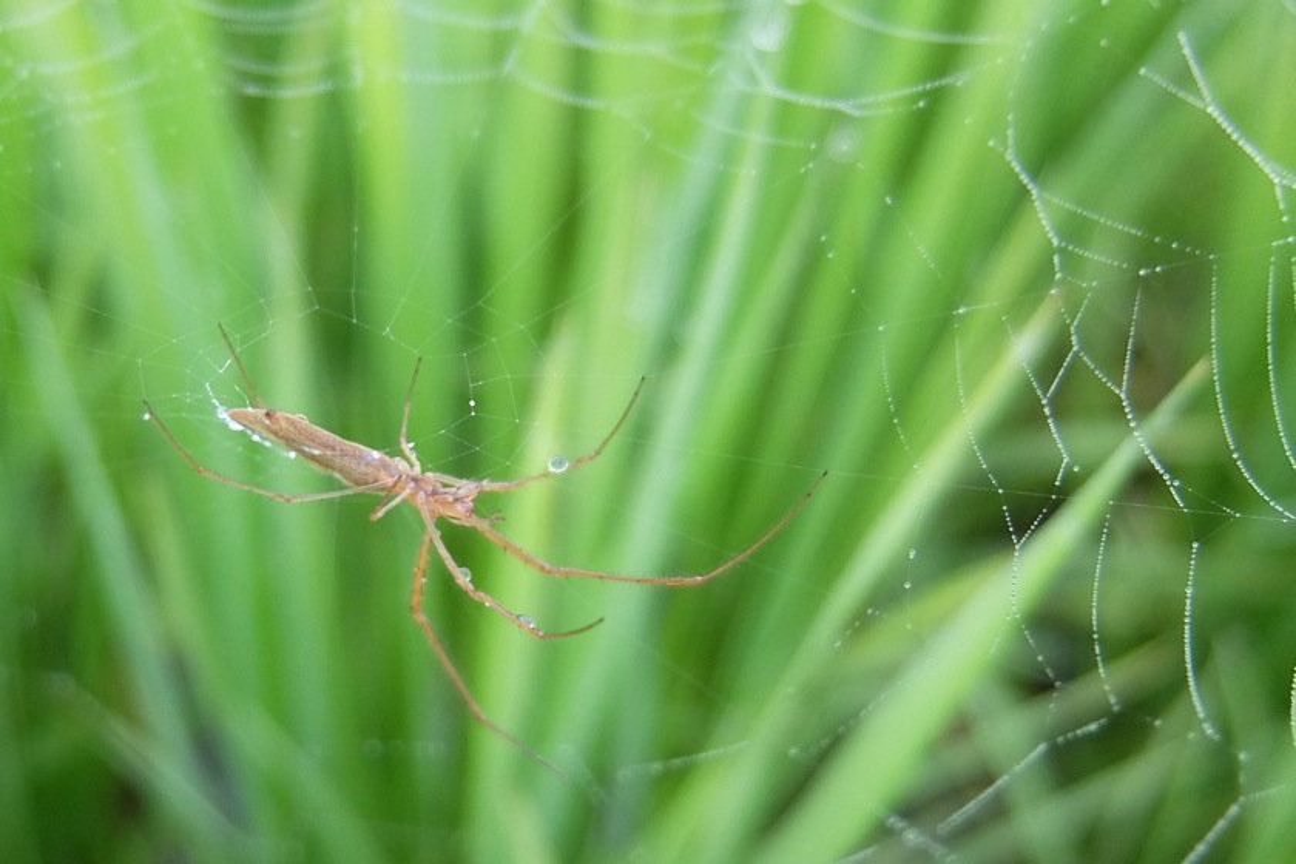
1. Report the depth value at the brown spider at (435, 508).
About 10.7 centimetres from the camera.
